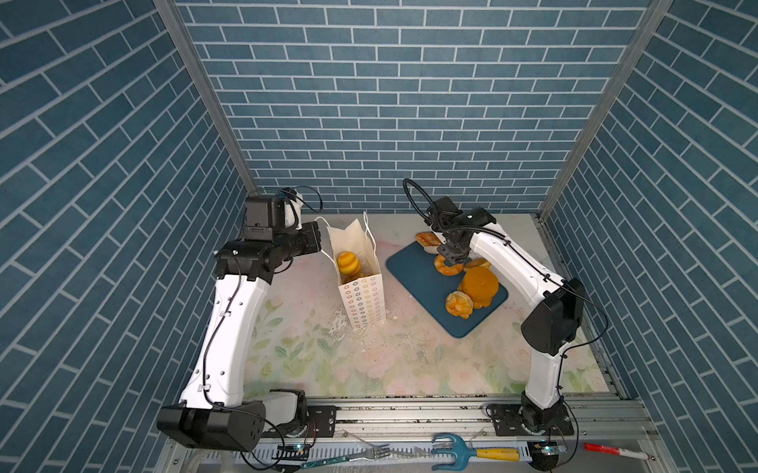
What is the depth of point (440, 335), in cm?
91.0
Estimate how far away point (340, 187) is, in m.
1.182
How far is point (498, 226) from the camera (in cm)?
60.1
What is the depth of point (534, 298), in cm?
52.1
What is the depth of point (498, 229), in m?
0.594
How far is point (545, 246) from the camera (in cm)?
118.5
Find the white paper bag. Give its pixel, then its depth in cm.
(360, 279), 72.6 cm
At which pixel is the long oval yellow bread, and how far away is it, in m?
(349, 266), 0.899 m
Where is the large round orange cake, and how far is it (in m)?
(481, 283), 0.923 m
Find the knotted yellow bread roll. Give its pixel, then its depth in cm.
(459, 303), 89.3 cm
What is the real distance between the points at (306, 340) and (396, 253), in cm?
44.2
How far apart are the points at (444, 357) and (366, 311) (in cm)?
27.5
